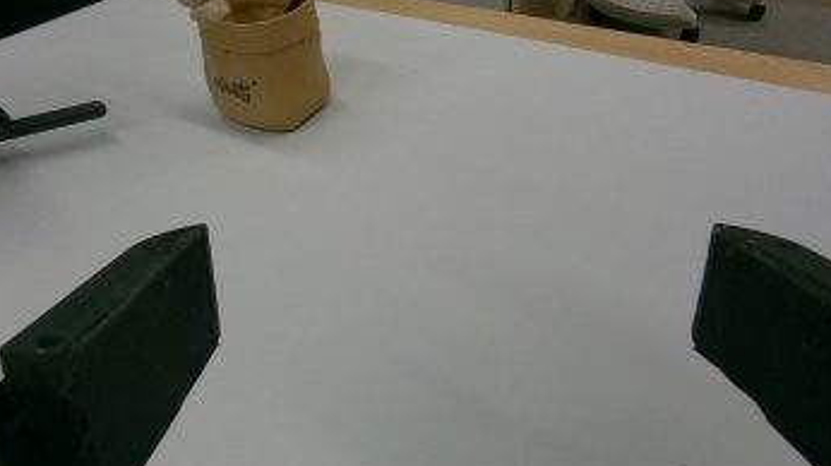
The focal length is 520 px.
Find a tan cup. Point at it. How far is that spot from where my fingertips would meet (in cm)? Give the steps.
Where the fingertips would meet: at (448, 241), depth ≈ 11.2 cm
Tan cup: at (265, 70), depth ≈ 32.5 cm
Forward = object depth − fingertip depth = 32.5 − 11.2 = 21.3 cm
Right of the fingertips ≈ -9.7 cm
Down from the fingertips ≈ -9.4 cm
Total distance = √(forward² + right² + down²) = √(21.3² + (-9.7)² + (-9.4)²) = 25.2 cm
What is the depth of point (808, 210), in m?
0.269
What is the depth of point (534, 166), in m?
0.311
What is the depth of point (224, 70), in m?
0.334
